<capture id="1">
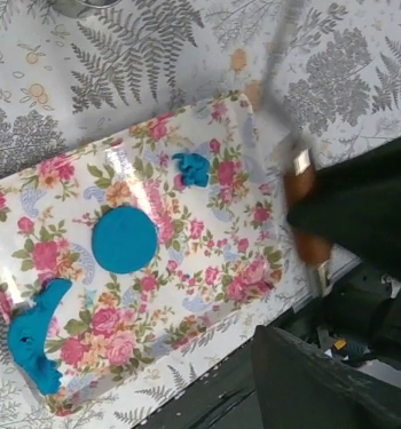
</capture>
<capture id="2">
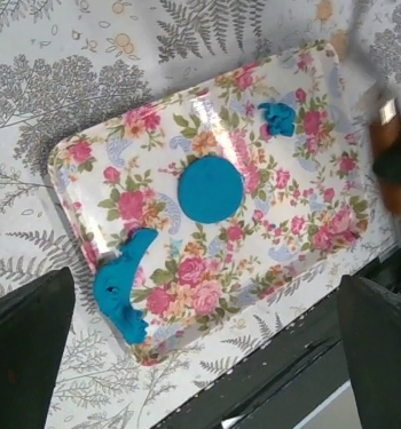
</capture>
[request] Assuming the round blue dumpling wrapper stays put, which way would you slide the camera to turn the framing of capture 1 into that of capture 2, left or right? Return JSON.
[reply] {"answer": "left"}
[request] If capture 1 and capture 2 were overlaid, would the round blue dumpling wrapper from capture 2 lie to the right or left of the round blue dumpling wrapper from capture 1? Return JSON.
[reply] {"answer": "right"}
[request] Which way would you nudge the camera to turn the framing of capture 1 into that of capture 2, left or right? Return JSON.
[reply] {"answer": "left"}
